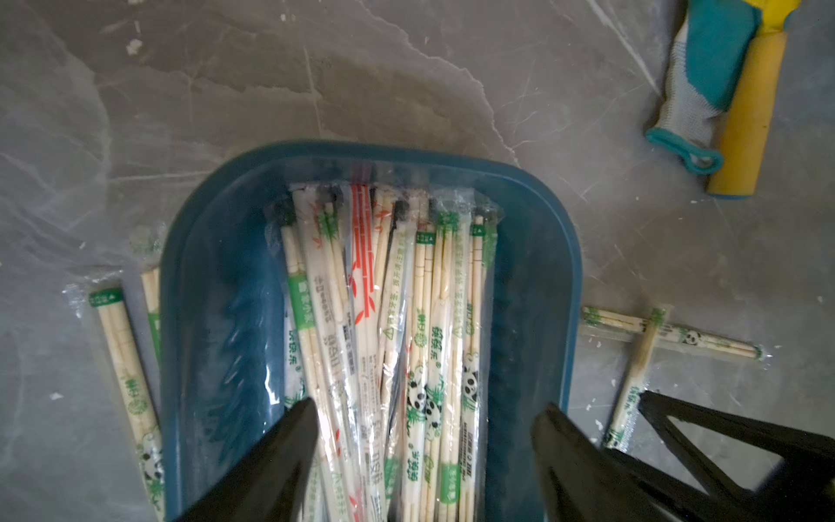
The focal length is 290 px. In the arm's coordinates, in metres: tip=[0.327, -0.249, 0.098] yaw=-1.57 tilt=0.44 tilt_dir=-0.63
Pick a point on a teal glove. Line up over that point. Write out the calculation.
Teal glove: at (720, 24)
Spot straight below the gripper: (384, 333)
Gap right in the picture: about 0.229 m
Gap up in the picture: about 0.183 m
Picture right, in the arm's axes = (cos(yaw), sin(yaw)) = (cos(-1.57), sin(-1.57)) = (0.001, -1.000)
Picture up, in the arm's axes = (-sin(yaw), cos(yaw)) = (1.000, 0.001)
Move = gap right * picture right + gap up * picture up = 0.229 * (0.001, -1.000) + 0.183 * (1.000, 0.001) = (0.183, -0.229) m
New position = tip + move = (0.327, -0.249) + (0.183, -0.229) = (0.510, -0.478) m
Distance to move = sqrt(0.183^2 + (-0.229)^2) = 0.293 m
Lined up to begin with (within 0.02 m)? 0.293 >= 0.02, so no
